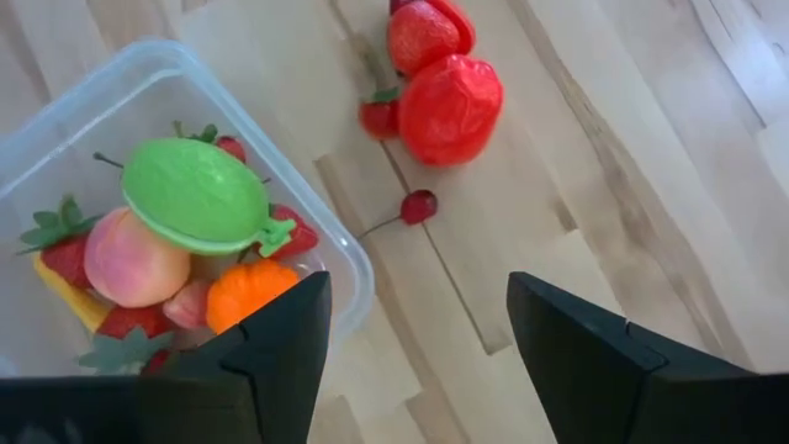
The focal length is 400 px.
Query: How far does the TCP still need to travel forward to reach the level of the small toy strawberry @ (58,238)?
[A] 4.0 inches [B] 2.7 inches [C] 6.0 inches [D] 9.1 inches
Result: [A] 4.0 inches
Query: Please identify which of the red strawberry @ (226,142) and the glossy red fruit @ (421,202) is closest to the gripper fingertips.
[A] the red strawberry [B] the glossy red fruit
Result: [B] the glossy red fruit
Query: How far must I translate sideways so my jaws align with the small toy strawberry @ (58,238)?
[A] 7.6 inches right [B] 7.6 inches left
Result: [B] 7.6 inches left
